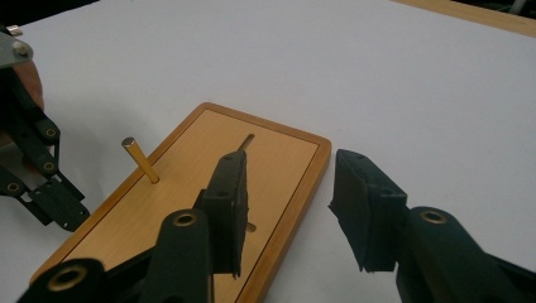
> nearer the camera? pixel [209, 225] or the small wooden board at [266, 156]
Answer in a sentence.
That's pixel [209, 225].
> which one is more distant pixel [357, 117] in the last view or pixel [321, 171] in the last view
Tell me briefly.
Probably pixel [357, 117] in the last view.
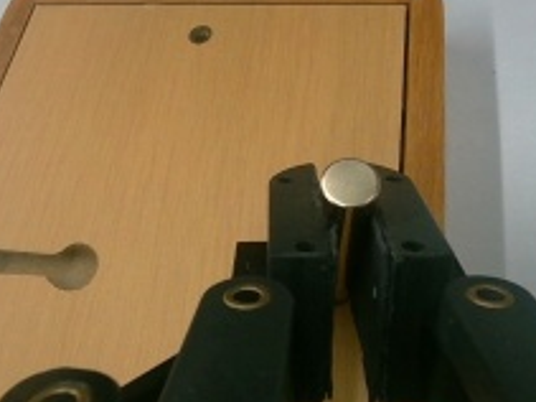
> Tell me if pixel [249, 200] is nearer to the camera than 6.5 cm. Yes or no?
No.
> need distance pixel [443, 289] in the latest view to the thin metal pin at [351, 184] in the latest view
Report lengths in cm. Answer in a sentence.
It's about 2.5 cm.
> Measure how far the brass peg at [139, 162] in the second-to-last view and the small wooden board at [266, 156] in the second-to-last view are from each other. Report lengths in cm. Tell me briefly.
About 8.4 cm apart.
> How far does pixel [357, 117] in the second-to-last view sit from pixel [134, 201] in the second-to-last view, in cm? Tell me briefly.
Approximately 18.9 cm.
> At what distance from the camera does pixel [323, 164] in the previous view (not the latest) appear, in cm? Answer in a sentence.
It's roughly 18.9 cm from the lens.
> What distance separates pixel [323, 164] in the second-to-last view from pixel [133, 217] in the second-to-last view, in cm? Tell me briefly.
Roughly 13.0 cm in a straight line.
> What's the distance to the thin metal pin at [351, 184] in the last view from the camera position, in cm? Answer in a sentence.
It's 9.3 cm away.
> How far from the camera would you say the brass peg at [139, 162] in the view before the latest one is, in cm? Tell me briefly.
About 17.7 cm.
